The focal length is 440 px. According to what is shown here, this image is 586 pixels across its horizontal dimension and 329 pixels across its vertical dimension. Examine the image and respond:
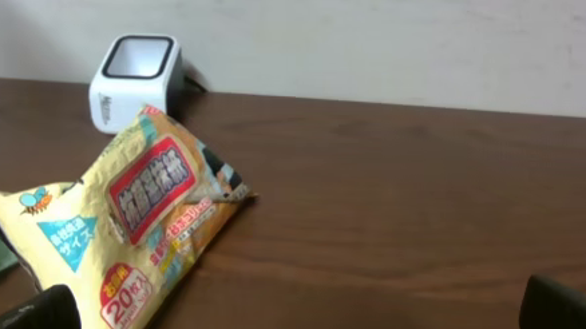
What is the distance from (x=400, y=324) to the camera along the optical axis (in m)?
0.292

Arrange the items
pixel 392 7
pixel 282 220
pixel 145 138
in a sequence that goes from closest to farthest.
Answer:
pixel 145 138, pixel 282 220, pixel 392 7

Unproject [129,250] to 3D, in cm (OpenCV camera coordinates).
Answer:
(-9.8, 5.1, 25.8)

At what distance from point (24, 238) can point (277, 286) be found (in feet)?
0.545

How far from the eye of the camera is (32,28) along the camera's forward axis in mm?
612

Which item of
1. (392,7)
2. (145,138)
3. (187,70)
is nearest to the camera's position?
(145,138)

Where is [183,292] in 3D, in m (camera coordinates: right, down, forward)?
(-0.078, 0.092, 0.312)

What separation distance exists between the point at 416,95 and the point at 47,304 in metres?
0.584

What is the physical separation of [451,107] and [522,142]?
0.116 m

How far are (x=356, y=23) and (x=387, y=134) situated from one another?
0.511 feet

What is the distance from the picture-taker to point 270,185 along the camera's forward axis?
1.413ft

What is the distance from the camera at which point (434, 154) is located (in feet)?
1.613

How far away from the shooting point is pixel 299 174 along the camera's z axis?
449 mm

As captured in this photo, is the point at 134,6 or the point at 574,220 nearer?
the point at 574,220

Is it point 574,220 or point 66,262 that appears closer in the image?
point 66,262

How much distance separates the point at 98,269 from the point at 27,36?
0.533m

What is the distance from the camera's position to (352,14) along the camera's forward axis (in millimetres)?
560

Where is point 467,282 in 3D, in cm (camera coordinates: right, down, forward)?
(13.1, 8.9, 32.5)

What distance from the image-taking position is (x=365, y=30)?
569mm

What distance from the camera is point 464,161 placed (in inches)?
18.84

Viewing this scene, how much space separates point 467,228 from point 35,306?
36.1cm

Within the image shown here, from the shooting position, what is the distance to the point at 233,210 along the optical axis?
368mm
